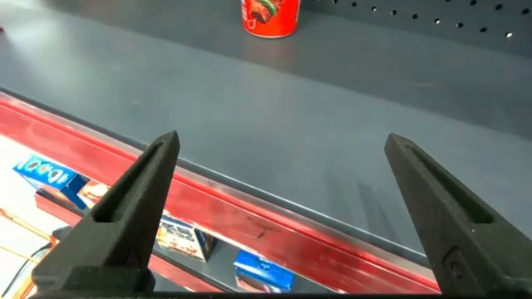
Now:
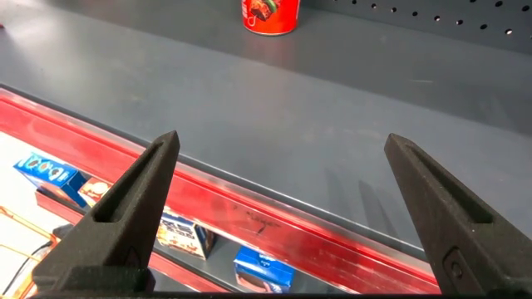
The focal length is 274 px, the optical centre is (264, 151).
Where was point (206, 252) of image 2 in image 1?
[206, 255]
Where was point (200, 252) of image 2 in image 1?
[200, 255]
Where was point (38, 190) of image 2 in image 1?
[38, 192]
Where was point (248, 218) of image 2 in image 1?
[248, 223]
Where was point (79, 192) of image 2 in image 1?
[78, 194]
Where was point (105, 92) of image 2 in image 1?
[105, 95]
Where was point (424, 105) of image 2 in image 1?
[424, 108]
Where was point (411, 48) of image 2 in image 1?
[411, 51]
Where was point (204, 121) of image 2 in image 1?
[204, 125]
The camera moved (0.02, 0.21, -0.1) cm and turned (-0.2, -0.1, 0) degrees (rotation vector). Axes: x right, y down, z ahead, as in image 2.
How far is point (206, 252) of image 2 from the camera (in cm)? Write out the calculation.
Same point in image 1: (206, 255)
Lens distortion: small
With the camera's turn undone = (206, 255) rotated by (0.2, 0.1, 0) degrees = (207, 254)
Shift in y = 254 - 252 = 2 px, too small to triangulate
Depth ~ 47.7 cm
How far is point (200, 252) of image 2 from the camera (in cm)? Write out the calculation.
Same point in image 1: (200, 255)
Lens distortion: small
With the camera's turn undone = (200, 255) rotated by (0.2, 0.1, 0) degrees = (201, 254)
Shift in y = 254 - 252 = 2 px, too small to triangulate
Depth ~ 47.1 cm
